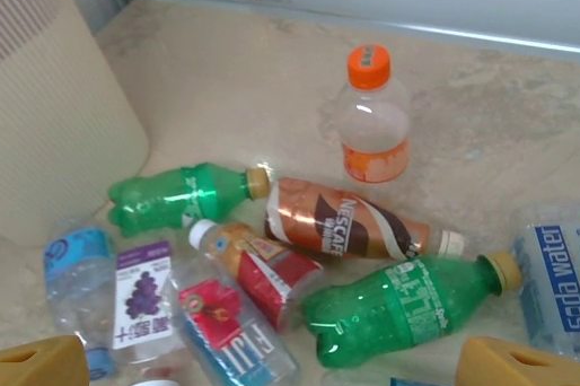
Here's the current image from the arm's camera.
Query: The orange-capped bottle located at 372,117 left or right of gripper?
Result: Right
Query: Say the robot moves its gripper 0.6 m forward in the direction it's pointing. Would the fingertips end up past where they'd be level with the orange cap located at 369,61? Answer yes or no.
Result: Yes
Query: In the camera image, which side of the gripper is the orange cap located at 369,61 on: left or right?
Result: Right
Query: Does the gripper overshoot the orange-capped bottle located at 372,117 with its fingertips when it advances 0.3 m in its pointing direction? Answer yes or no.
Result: Yes
